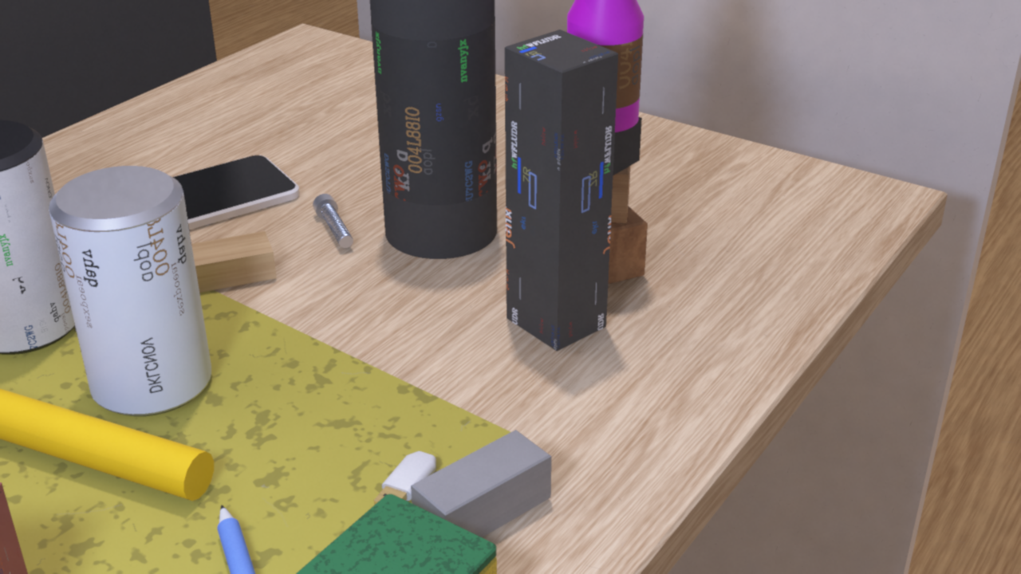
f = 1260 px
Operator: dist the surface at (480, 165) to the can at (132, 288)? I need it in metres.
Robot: 0.249m
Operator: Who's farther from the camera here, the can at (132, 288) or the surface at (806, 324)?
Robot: The surface at (806, 324)
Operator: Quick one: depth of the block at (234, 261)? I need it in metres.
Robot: 0.783m
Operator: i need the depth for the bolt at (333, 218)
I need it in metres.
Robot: 0.842m
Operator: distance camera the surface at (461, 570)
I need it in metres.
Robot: 0.533m
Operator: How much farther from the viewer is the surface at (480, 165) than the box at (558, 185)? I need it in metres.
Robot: 0.124m
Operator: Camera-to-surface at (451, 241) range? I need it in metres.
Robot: 0.815m
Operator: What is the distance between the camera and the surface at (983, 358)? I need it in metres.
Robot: 2.125m
